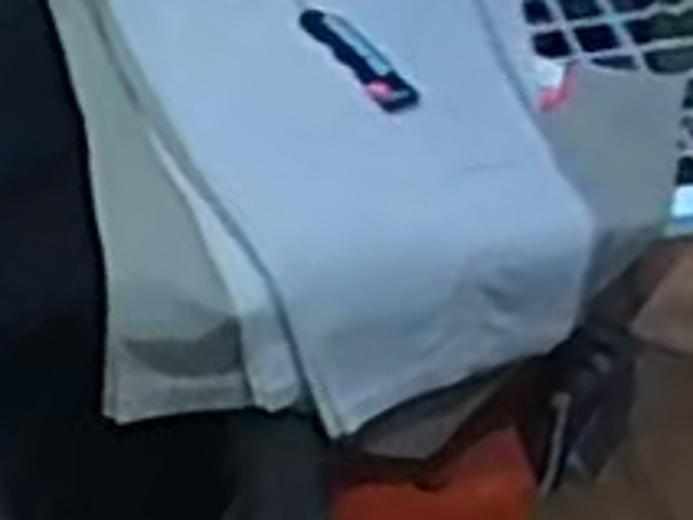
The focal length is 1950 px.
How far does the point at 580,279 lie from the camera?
1.68 meters

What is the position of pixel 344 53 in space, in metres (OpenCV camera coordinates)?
(-0.002, -0.175, 1.682)

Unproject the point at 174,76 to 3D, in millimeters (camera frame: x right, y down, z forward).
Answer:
(-142, -151, 1617)

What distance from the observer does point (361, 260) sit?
5.166ft

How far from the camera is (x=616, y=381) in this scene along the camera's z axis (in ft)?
6.77

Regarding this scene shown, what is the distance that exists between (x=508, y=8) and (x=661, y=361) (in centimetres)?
50.3

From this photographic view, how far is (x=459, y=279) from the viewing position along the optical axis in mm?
1618

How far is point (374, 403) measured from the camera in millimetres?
1616

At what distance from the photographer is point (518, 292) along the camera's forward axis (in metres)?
1.65

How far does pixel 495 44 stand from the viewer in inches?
70.32

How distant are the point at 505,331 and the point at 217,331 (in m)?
0.26

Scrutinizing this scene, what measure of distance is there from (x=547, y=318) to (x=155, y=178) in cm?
35.7

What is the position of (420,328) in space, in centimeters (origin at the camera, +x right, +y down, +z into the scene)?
(5.9, 5.6, 160.2)

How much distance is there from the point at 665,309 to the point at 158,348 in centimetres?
78.2

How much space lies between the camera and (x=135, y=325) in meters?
1.52

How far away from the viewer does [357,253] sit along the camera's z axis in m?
1.57
